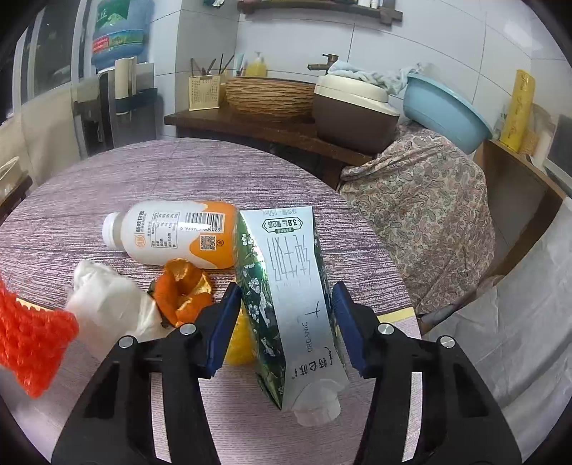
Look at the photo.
Prompt: how far away is the point at (332, 351) from the camera in this shot
Response: 10.6 centimetres

Prompt: please estimate depth for the point at (294, 382)
Response: 9.5 centimetres

Prompt: Who is nearer to the camera, the point at (149, 150) or the point at (187, 238)?
Response: the point at (187, 238)

Prompt: At what distance from the camera does the point at (310, 377) appear?
Response: 9.8 centimetres

Prompt: Next: depth of the point at (233, 373) minus depth of the point at (290, 374).
Response: 3.9 centimetres

Prompt: dist the point at (310, 377) to the point at (187, 238)?
Response: 13.3 centimetres

